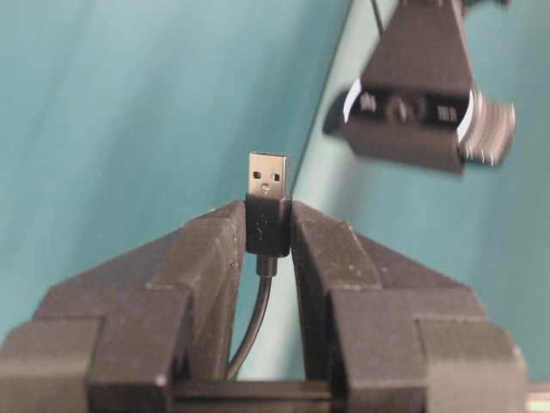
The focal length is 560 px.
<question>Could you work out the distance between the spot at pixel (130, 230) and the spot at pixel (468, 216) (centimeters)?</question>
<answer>About 41.2 centimeters</answer>
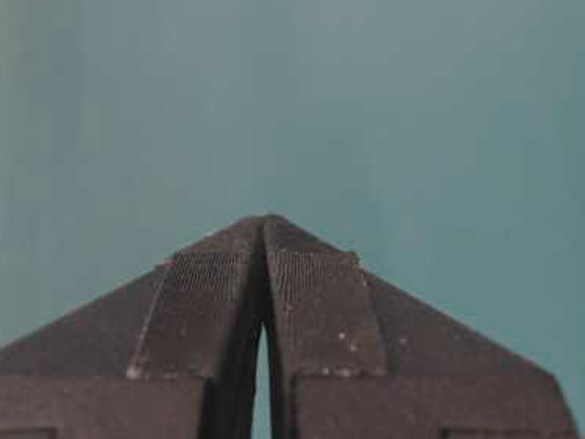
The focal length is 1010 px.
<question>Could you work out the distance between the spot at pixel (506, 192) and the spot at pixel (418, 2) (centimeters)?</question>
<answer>About 6.7 centimeters</answer>
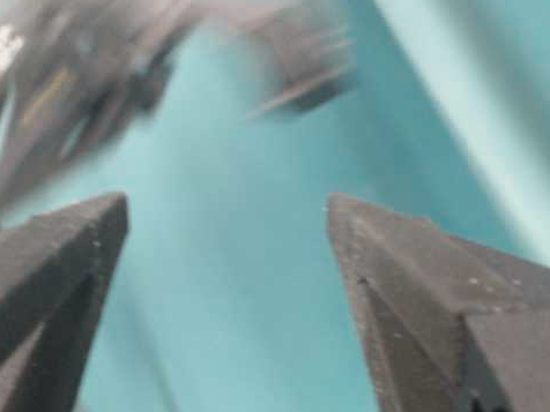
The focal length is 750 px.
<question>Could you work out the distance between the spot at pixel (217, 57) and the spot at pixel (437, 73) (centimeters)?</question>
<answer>About 19.7 centimeters</answer>
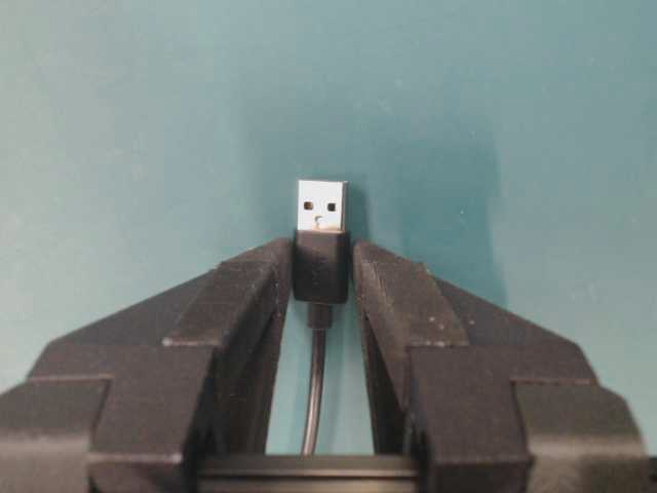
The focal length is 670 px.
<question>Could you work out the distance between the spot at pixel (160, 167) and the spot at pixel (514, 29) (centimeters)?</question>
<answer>About 8.3 centimeters</answer>
